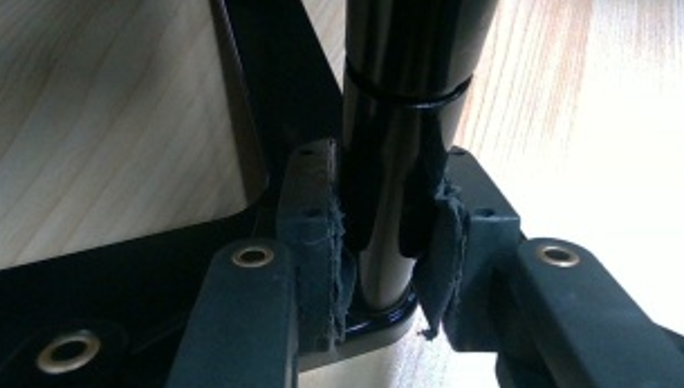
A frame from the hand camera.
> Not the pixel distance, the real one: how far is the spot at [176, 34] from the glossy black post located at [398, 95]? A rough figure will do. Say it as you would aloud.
fourteen centimetres
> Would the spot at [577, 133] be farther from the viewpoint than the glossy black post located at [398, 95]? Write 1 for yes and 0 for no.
1
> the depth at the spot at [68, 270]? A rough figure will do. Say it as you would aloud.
eleven centimetres
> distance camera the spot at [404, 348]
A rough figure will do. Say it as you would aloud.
eleven centimetres
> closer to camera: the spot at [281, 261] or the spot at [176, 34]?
the spot at [281, 261]
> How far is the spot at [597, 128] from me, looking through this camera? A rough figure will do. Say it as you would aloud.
sixteen centimetres
